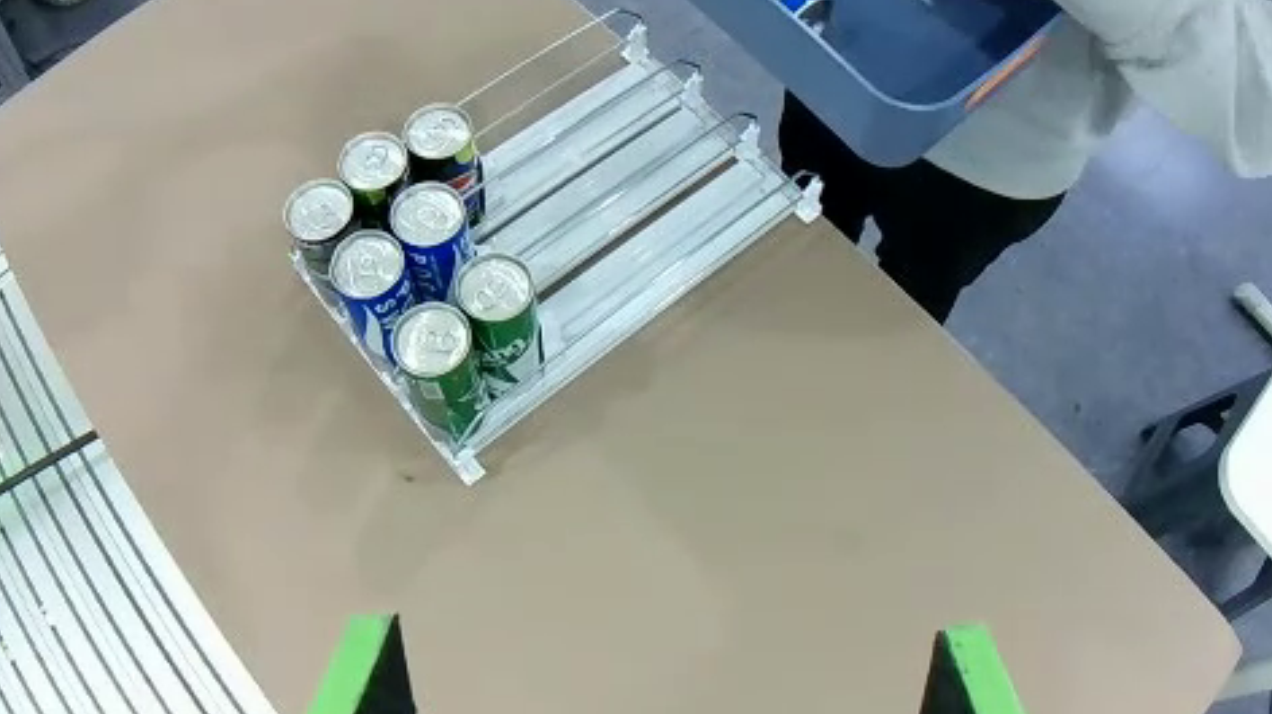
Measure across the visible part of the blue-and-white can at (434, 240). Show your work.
True size ≈ 4.6 cm
Edges: (403, 247), (469, 234)
Apparent size = sqrt((469 - 403)^2 + (247 - 234)^2) = 67 px
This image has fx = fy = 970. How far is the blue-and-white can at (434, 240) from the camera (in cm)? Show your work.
Depth = focal length * true size / apparent size = 970 * 4.6 / 67 = 66.6 cm
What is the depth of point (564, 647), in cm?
67.2
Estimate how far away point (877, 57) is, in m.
0.640
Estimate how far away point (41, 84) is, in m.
0.852
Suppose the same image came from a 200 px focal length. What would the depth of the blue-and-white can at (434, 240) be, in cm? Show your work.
Depth = focal length * true size / apparent size = 200 * 4.6 / 67 = 13.7 cm
